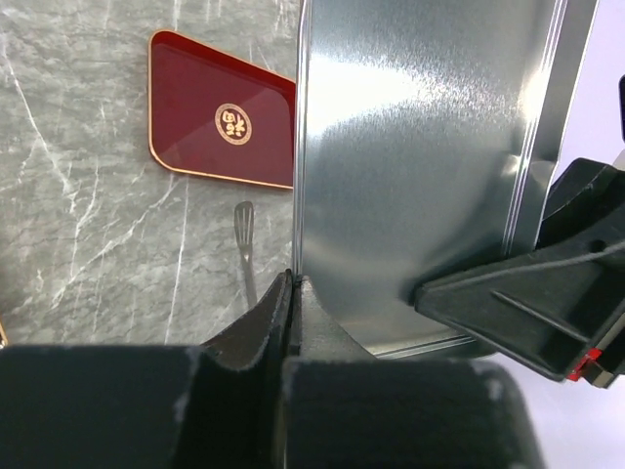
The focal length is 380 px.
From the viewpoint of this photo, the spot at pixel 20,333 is 33 centimetres away.
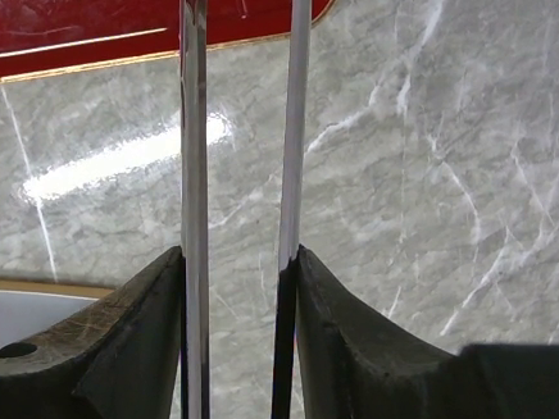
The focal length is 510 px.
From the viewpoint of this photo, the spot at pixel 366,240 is 32 centimetres away.
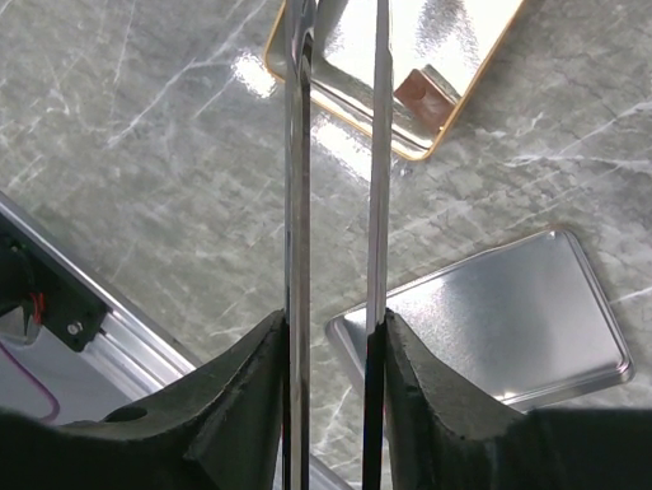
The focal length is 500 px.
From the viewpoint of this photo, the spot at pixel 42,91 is 43 centimetres away.
